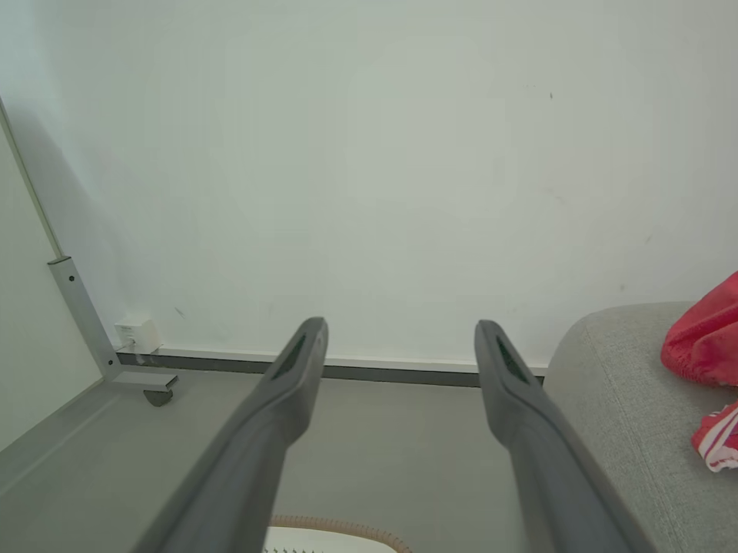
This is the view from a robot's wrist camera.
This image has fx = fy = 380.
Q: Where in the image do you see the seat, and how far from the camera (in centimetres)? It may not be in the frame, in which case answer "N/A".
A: (622, 415), 30.5 centimetres
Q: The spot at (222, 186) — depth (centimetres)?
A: 82.8 centimetres
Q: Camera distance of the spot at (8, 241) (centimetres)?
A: 77.6 centimetres
